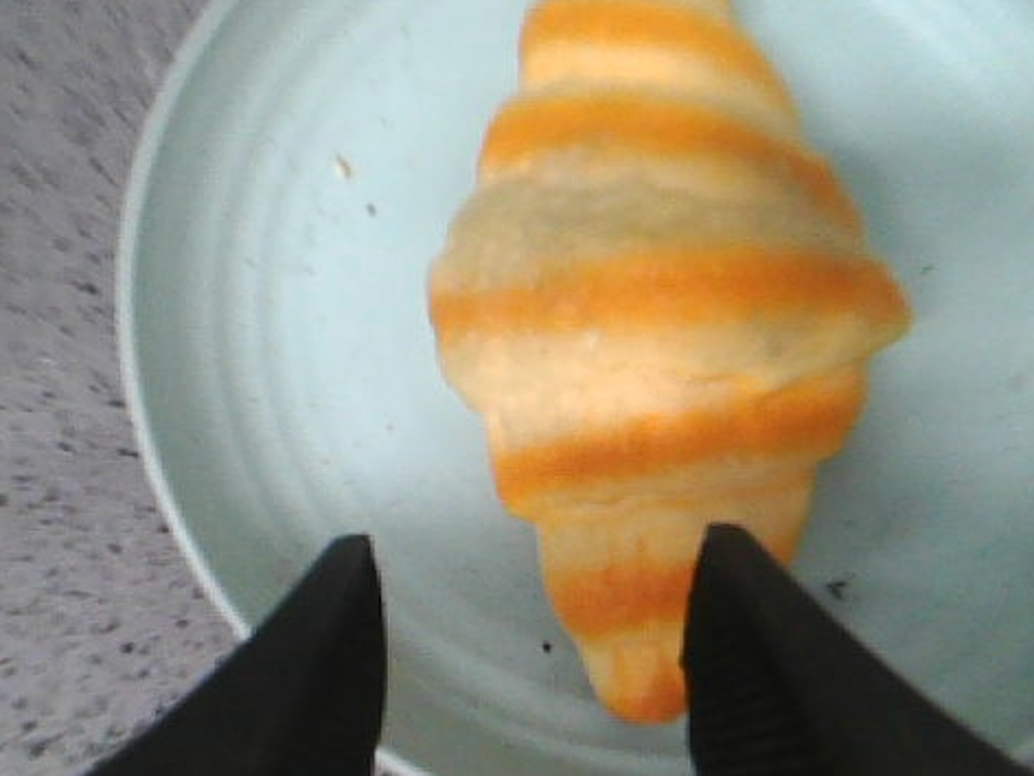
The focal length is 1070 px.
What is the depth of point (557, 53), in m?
0.21
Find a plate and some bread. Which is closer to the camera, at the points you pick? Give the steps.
Plate: at (1021, 505), depth ≈ 21.7 cm
Bread: at (664, 303), depth ≈ 17.9 cm
Depths: 17.9 < 21.7
Answer: bread
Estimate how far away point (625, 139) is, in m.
0.20
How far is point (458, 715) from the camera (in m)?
0.19
